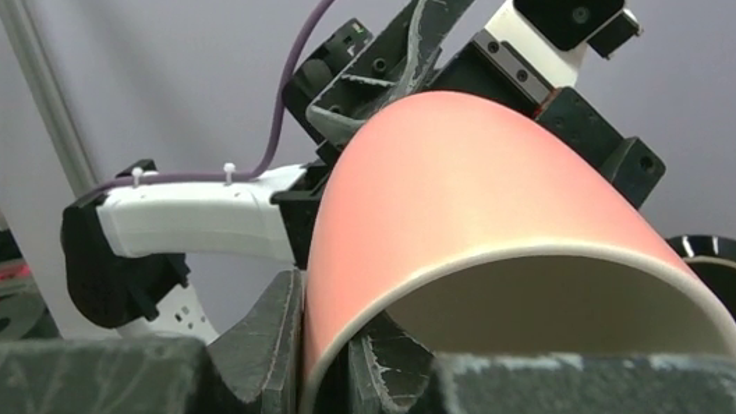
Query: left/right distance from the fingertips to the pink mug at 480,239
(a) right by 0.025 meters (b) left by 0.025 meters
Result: a
